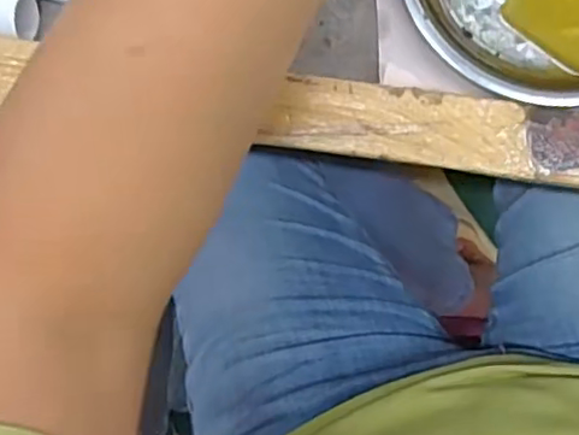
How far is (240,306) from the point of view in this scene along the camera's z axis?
1.509ft

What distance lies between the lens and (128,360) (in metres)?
0.233

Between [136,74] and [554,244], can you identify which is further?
[554,244]

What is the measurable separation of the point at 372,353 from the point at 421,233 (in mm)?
274

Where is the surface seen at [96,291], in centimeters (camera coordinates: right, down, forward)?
(-5.4, 2.1, 21.6)

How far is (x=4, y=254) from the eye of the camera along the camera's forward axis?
0.216 m

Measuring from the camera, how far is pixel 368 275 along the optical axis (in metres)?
0.480

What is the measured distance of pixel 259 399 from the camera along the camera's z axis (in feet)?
1.428

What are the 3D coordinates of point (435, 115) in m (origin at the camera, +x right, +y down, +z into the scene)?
(0.057, -0.040, 0.279)

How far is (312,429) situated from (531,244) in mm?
168

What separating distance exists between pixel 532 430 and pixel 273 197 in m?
0.243

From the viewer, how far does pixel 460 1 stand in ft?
0.966

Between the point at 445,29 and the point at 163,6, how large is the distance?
13.1cm

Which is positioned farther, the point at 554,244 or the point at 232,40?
the point at 554,244

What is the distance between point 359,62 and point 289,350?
0.664 ft

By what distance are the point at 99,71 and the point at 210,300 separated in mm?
288

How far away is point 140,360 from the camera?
9.55 inches

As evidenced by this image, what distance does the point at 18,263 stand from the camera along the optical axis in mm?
215

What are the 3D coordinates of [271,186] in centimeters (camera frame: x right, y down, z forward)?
(-1.1, -2.2, 50.9)

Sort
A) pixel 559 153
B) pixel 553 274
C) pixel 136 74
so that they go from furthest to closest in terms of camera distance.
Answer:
pixel 553 274 > pixel 559 153 > pixel 136 74

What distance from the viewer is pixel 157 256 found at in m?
0.230

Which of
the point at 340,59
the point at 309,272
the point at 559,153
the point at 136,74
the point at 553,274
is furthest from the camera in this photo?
the point at 309,272

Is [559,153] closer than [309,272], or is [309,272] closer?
[559,153]
